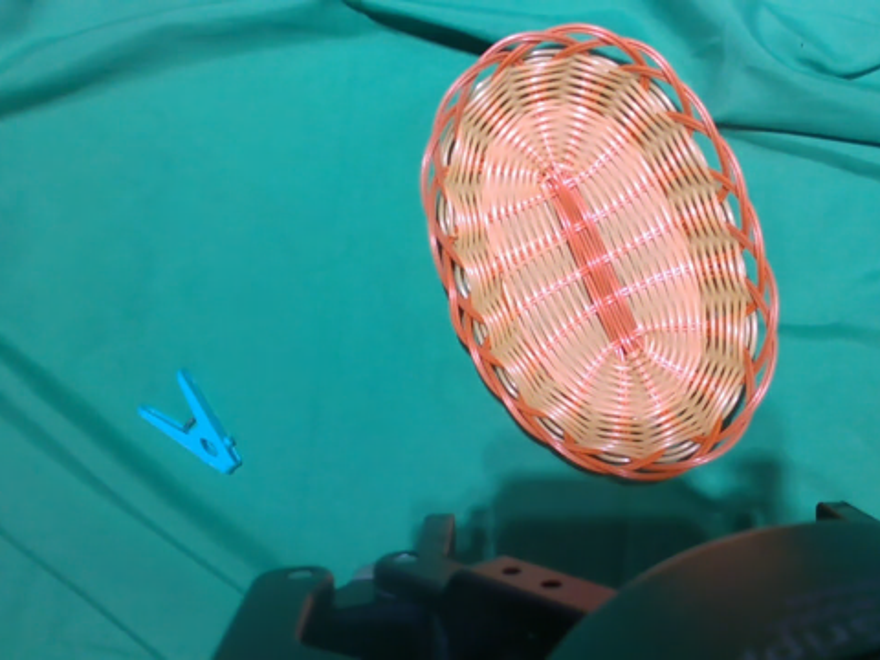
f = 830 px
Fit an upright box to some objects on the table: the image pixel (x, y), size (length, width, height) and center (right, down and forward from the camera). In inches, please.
- oval wicker basket: [598, 246]; [8.4, 5.9, 1.4]; [3.0, -1.4, 15.8] in

